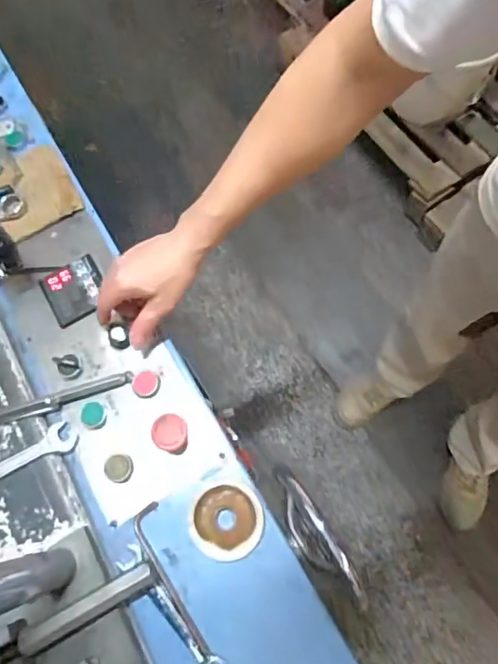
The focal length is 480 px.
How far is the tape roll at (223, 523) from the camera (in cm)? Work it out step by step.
Opposite edges: (227, 483), (227, 562)
True size ≈ 8.0 cm
Size in pixels = 562 - 483 = 79 px
Depth = focal length · true size / size in pixels = 480 · 8.0 / 79 = 48.6 cm
